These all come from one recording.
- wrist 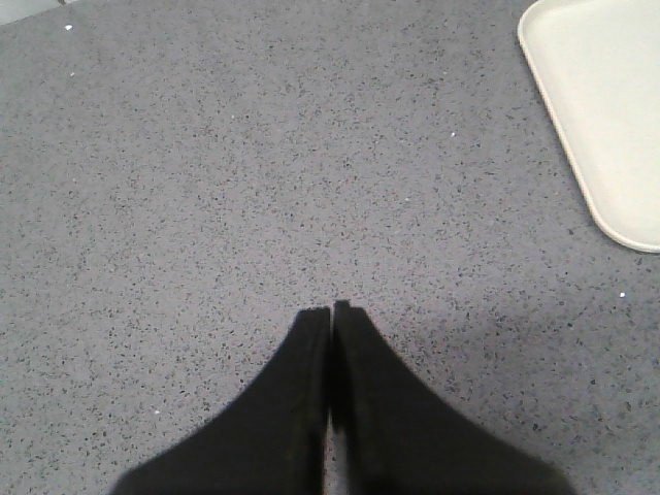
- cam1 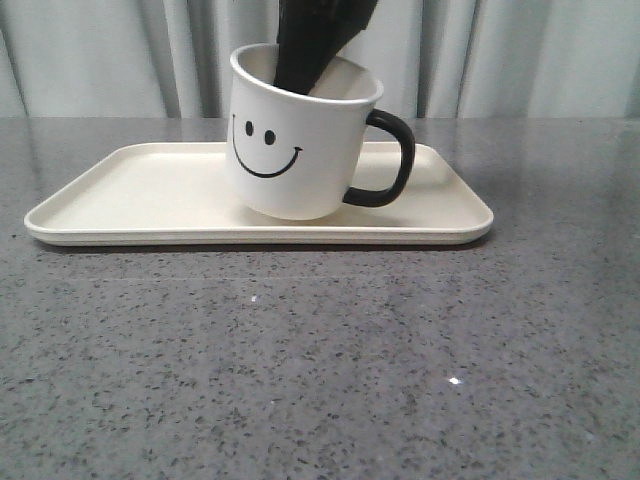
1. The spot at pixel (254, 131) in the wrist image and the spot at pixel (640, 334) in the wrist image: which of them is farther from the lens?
spot at pixel (254, 131) in the wrist image
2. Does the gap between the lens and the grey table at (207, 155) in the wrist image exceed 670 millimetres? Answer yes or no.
no
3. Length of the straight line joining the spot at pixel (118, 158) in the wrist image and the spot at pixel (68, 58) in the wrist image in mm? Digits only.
166
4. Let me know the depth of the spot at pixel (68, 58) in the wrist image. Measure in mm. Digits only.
536
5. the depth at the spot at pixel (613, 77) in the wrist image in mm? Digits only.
362
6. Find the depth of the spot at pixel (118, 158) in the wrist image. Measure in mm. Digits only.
453
